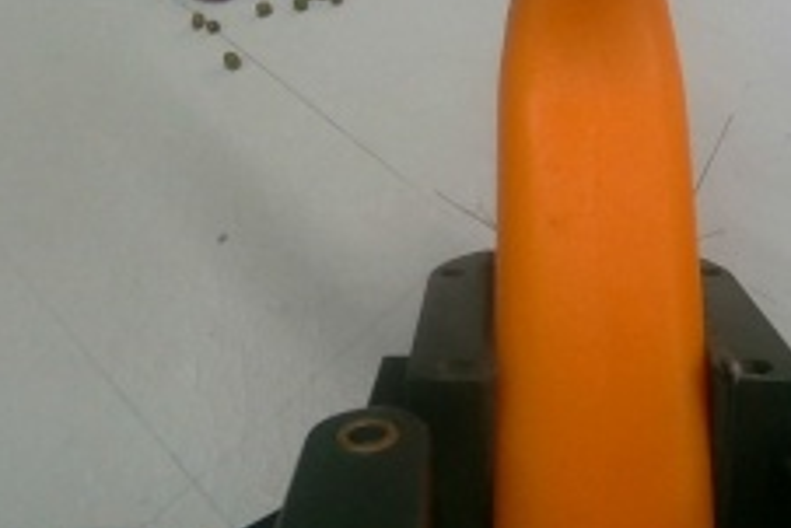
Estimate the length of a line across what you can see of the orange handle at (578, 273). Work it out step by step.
True size ≈ 2.2 cm
Opposite edges: (497, 276), (696, 270)
Apparent size = √((696 − 497)² + (276 − 270)²) = 199 px
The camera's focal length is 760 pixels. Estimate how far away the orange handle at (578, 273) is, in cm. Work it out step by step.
Distance = focal length × true size / apparent size = 760 × 2.2 / 199 = 8.4 cm
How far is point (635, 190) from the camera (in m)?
0.085
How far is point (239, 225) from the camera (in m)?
0.211
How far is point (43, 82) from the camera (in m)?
0.239
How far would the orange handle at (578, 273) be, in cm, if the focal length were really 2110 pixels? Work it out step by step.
Distance = focal length × true size / apparent size = 2110 × 2.2 / 199 = 23.3 cm
